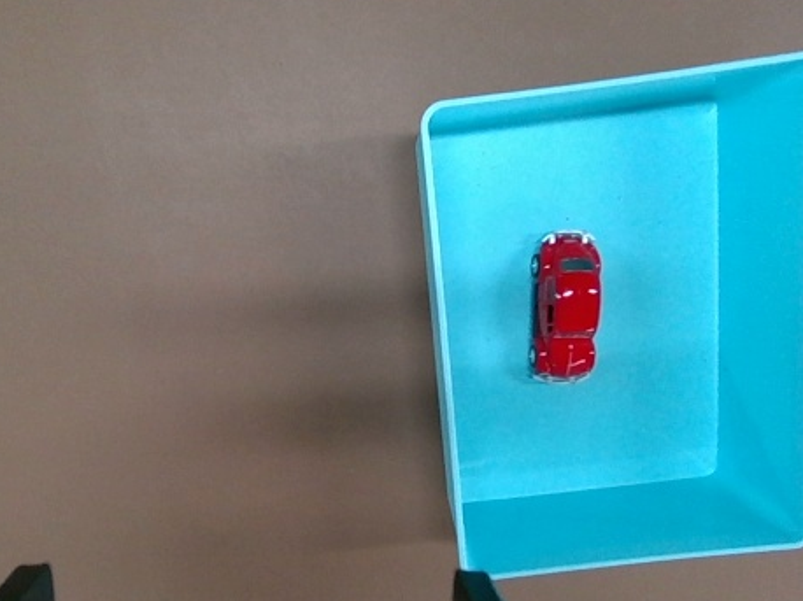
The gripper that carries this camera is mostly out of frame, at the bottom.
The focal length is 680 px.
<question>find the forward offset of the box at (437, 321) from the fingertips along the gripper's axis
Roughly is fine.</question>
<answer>roughly 30 centimeters</answer>
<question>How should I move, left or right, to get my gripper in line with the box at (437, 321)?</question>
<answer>right</answer>
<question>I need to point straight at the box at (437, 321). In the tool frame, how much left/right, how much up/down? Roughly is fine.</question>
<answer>10 centimeters right; 4 centimeters up</answer>
